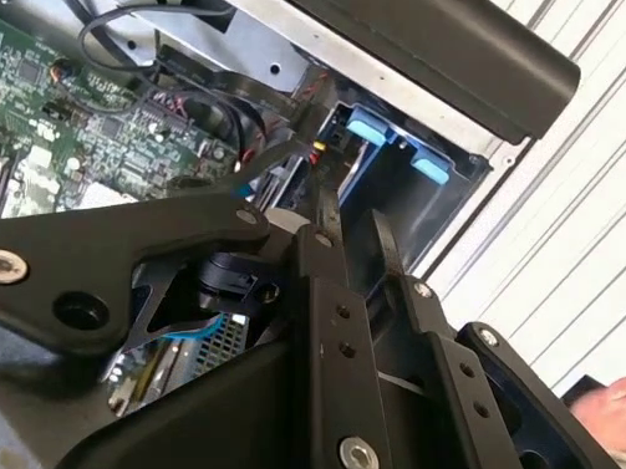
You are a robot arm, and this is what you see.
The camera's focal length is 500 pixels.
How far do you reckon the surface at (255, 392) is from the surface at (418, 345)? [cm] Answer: The surface at (255, 392) and the surface at (418, 345) sit about 4.0 centimetres from each other.
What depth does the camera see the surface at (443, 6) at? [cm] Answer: From the lens, the surface at (443, 6) is about 17.1 centimetres away.
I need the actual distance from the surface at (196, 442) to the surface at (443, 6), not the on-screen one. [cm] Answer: The surface at (196, 442) and the surface at (443, 6) sit about 16.2 centimetres from each other.
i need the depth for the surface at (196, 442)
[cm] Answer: The distance between the lens and the surface at (196, 442) is 6.5 centimetres.
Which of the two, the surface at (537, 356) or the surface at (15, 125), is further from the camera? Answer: Of the surface at (537, 356) and the surface at (15, 125), the one with the larger depth is the surface at (537, 356).
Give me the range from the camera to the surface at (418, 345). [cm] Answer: The depth of the surface at (418, 345) is 10.2 centimetres.
